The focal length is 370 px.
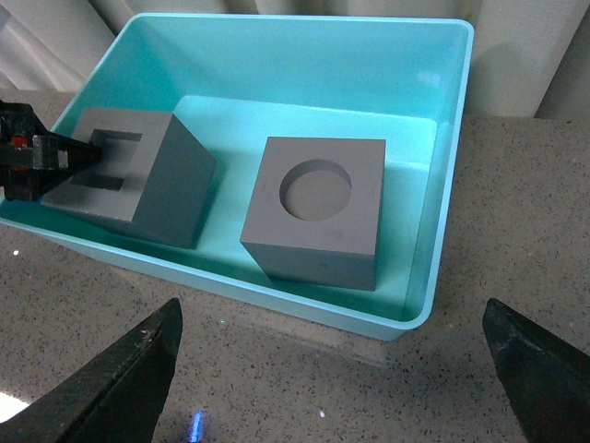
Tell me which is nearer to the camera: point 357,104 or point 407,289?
point 407,289

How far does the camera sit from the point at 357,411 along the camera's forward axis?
261 millimetres

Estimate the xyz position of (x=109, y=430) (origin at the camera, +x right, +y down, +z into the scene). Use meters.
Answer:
(-0.034, 0.038, 0.067)

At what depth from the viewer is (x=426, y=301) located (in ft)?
0.61

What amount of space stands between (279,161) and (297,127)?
13.2 centimetres

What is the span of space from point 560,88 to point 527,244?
15.7 centimetres

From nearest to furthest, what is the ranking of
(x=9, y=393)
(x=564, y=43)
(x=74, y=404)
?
(x=74, y=404)
(x=564, y=43)
(x=9, y=393)

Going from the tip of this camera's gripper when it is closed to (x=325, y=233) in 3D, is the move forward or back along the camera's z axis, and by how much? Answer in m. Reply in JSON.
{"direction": "forward", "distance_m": 0.137}

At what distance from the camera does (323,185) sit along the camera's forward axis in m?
0.27

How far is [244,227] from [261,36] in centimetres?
19.8

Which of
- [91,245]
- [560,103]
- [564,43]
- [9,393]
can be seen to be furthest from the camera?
[560,103]

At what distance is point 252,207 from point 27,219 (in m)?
0.20

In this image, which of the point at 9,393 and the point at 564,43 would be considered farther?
the point at 9,393

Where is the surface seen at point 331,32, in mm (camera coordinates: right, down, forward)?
(31, -166, 314)

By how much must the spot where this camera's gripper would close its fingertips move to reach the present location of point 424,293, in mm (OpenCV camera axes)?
(60, 13, 93)

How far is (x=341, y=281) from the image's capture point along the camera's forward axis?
0.928 feet

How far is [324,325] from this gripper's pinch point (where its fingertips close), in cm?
20.1

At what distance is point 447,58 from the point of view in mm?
300

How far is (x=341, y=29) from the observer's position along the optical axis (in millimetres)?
309

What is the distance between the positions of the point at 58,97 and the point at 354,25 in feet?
1.42

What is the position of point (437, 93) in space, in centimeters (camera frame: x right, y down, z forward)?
(12.9, -12.0, 33.2)

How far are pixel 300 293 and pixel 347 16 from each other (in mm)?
247

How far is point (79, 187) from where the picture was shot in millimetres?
297

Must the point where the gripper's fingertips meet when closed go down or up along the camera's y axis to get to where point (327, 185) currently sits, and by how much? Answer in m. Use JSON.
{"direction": "up", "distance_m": 0.052}

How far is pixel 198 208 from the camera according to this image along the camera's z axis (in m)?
0.35

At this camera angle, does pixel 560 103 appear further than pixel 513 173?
Yes

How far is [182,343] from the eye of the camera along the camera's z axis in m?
0.31
